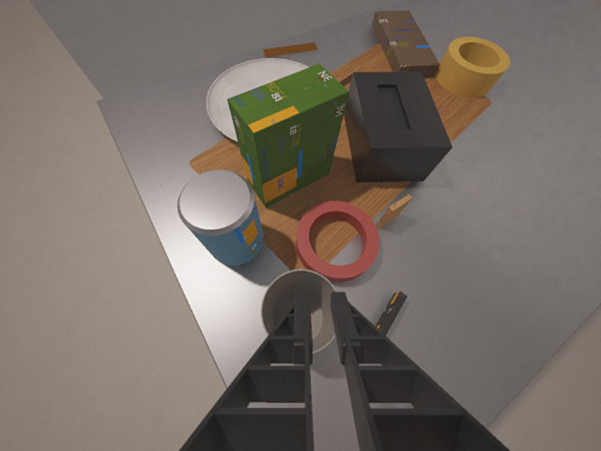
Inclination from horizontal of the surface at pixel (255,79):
0 deg
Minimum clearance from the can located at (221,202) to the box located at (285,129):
1 inch
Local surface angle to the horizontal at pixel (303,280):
87 deg
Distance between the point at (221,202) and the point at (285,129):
4 inches
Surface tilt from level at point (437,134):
0 deg
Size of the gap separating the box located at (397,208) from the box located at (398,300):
4 inches
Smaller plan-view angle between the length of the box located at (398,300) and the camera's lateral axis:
53 deg
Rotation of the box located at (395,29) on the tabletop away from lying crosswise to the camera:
83 deg
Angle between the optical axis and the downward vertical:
25 deg
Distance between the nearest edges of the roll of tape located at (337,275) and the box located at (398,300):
2 inches
